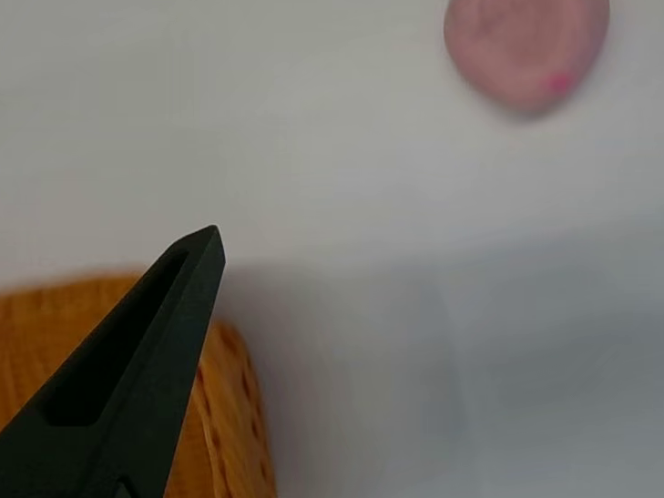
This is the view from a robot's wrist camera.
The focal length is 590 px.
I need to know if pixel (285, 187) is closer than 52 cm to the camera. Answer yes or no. Yes.
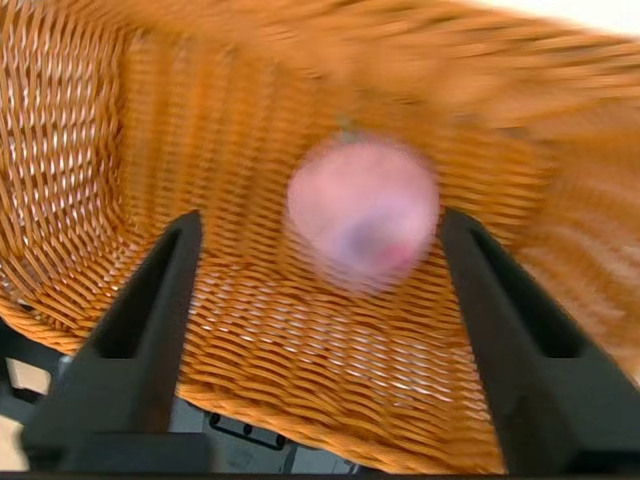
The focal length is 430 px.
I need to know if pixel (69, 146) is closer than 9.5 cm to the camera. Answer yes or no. No.
